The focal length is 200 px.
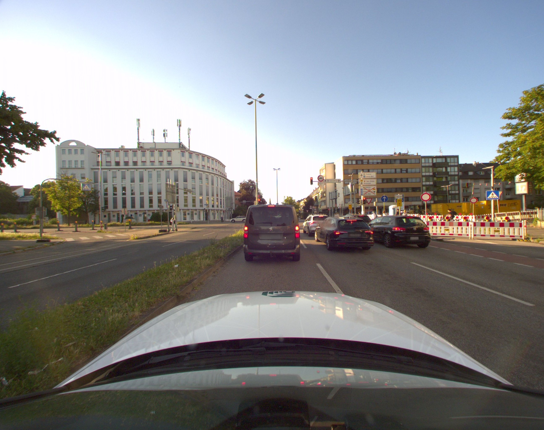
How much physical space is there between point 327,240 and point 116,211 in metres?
67.0

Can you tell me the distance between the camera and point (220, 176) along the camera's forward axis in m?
71.2

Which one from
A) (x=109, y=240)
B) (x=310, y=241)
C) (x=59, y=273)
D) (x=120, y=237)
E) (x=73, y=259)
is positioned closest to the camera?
(x=59, y=273)

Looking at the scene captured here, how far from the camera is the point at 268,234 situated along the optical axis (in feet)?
20.9

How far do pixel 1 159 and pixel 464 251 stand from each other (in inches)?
900

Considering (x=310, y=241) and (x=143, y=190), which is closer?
(x=310, y=241)

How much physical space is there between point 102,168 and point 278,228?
7030 cm

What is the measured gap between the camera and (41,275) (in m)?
5.89

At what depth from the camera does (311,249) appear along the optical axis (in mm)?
8965

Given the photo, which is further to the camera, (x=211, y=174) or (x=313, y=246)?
(x=211, y=174)

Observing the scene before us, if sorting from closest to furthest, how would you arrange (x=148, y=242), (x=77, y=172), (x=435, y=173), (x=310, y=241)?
(x=310, y=241)
(x=148, y=242)
(x=77, y=172)
(x=435, y=173)

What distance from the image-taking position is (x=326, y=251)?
8.58 metres

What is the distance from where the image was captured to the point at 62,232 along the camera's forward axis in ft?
94.9

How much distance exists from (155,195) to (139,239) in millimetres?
48085

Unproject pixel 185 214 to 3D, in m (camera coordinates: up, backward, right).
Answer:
(-0.31, -60.50, -26.79)

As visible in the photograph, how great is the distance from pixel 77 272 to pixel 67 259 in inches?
144

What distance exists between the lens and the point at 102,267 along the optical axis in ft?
21.4

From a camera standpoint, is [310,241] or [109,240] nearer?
[310,241]

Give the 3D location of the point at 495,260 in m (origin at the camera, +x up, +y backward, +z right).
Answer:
(-1.46, -6.53, 7.05)

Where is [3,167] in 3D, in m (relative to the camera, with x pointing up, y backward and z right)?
(2.57, -11.48, -15.35)

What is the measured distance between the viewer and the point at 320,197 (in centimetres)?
7410

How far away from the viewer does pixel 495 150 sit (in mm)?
17515

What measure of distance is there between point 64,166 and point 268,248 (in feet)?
248
